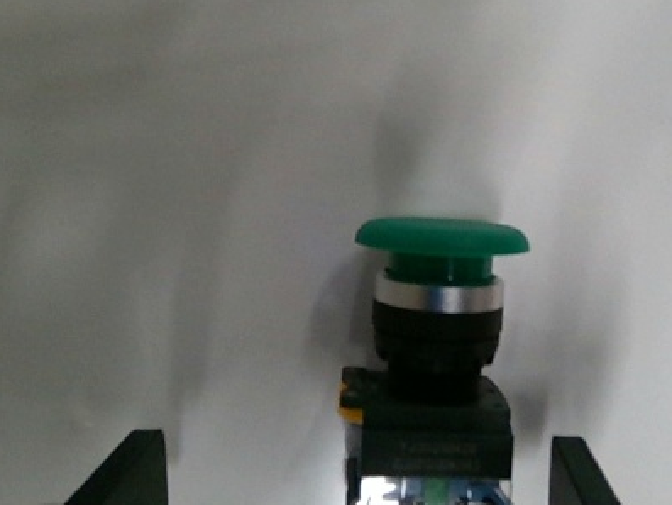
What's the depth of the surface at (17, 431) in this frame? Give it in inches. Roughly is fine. 7 in
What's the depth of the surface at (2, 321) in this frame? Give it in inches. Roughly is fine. 7 in
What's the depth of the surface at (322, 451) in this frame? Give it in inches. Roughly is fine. 7 in
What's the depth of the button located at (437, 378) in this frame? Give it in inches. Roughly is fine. 6 in
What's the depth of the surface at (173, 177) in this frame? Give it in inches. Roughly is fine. 7 in
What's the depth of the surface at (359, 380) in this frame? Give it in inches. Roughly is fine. 6 in
